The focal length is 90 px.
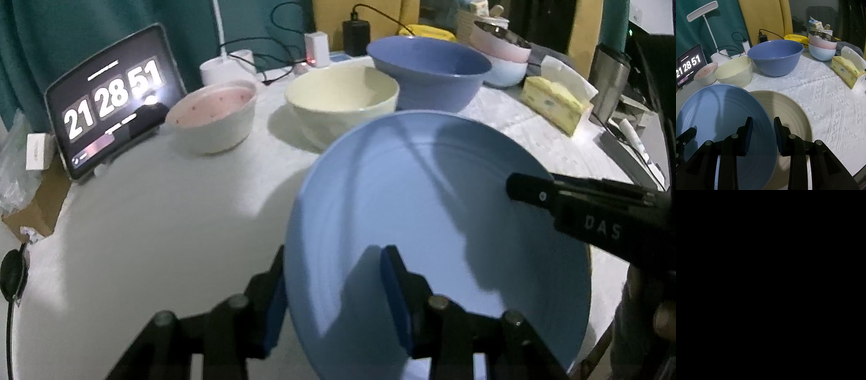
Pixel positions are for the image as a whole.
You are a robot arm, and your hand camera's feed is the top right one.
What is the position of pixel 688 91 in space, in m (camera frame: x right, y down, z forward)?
(-0.402, -0.016, 0.299)

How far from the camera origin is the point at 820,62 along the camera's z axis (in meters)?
0.298

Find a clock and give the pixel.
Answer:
(688, 64)

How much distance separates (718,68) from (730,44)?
24.4 centimetres

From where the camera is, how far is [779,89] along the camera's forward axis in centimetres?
23.5

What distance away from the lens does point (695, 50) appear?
0.316 metres

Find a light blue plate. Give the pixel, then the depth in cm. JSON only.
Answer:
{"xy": [717, 109], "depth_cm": 13.5}

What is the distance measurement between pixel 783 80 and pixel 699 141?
25.4 cm

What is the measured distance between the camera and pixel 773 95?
18.4 cm

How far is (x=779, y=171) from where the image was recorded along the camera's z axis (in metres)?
0.105

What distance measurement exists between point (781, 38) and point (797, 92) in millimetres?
350

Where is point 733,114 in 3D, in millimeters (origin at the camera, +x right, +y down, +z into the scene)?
(-59, 31, 133)

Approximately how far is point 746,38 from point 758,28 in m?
0.095

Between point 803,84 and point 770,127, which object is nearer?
point 770,127

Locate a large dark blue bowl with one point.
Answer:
[776, 56]

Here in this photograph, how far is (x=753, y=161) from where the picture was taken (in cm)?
9.2

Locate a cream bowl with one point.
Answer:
[735, 71]

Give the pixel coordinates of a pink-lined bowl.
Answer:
(705, 74)

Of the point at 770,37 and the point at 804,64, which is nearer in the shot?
the point at 804,64

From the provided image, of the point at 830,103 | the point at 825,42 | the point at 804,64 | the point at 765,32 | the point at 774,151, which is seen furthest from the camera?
the point at 765,32

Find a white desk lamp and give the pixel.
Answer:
(703, 11)

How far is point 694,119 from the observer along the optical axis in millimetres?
119

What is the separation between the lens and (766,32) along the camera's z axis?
1.216ft
